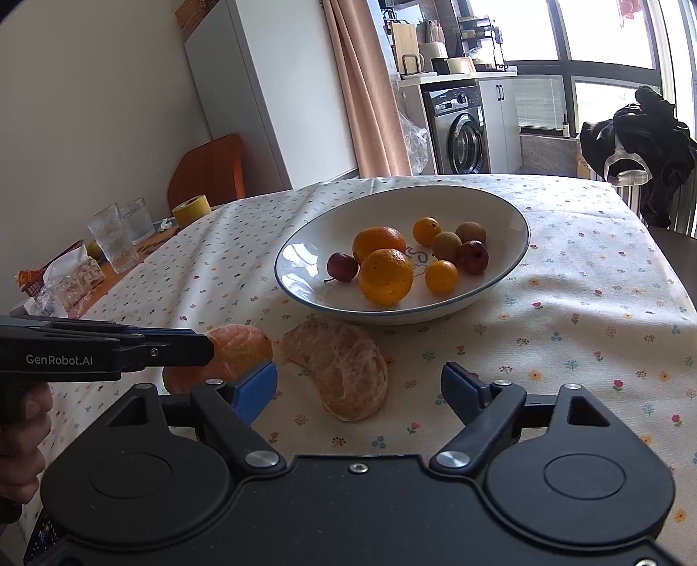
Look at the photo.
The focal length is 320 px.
Depth comparison between the spot at pixel x=287, y=427 and the spot at pixel x=306, y=100: which is farther? Tell me briefly. Answer: The farther one is the spot at pixel x=306, y=100.
Depth comparison between the spot at pixel x=95, y=203 and the spot at pixel x=554, y=160: which is farther? Tell me briefly. Answer: The farther one is the spot at pixel x=554, y=160.
Depth comparison between the spot at pixel x=212, y=136 and the spot at pixel x=498, y=158: which is farther? Tell me briefly. Answer: The farther one is the spot at pixel x=498, y=158.
How far do you reckon the spot at pixel x=306, y=100 is from the spot at pixel x=452, y=356? Tell me briefly. Answer: approx 114.6 cm
What depth would a depth sensor at the camera report for the spot at pixel x=452, y=356? Tell me briefly. Answer: The depth is 19.4 cm.
What distance is there between the spot at pixel x=287, y=427 and the spot at pixel x=212, y=136? Tell me briefly. Answer: Around 152.3 cm.
